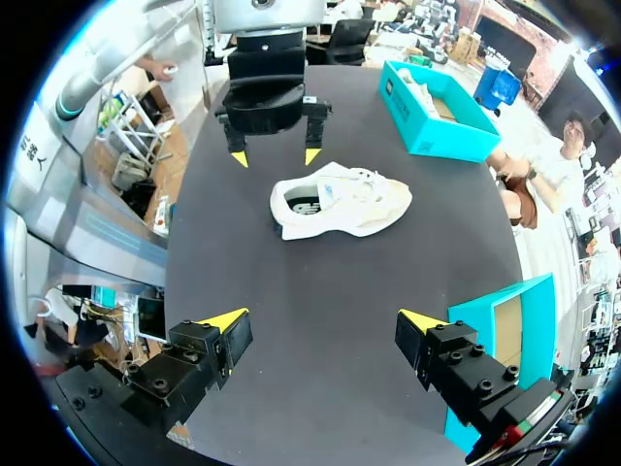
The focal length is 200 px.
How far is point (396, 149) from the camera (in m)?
0.502
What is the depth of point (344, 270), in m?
0.397
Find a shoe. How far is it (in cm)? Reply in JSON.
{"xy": [354, 201], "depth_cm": 33.6}
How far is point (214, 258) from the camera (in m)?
0.398
